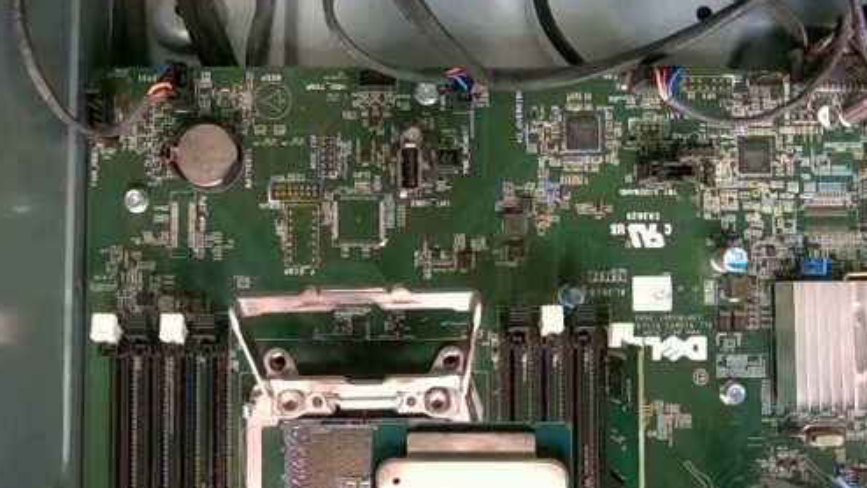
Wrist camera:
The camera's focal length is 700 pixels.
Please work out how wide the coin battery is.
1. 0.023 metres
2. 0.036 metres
1
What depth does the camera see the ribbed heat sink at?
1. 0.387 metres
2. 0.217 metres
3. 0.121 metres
2
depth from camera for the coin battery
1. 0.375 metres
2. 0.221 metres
2
